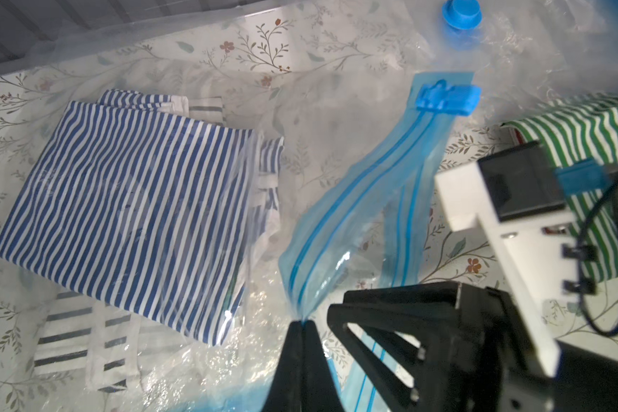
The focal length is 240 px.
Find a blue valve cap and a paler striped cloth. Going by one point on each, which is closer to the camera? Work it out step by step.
Blue valve cap: at (461, 8), depth ~ 31.8 cm
Paler striped cloth: at (126, 222), depth ~ 26.6 cm
Compare the depths: 26.6 < 31.8
Closer: paler striped cloth
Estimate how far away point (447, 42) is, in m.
0.34
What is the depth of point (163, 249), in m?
0.26
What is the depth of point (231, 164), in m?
0.28
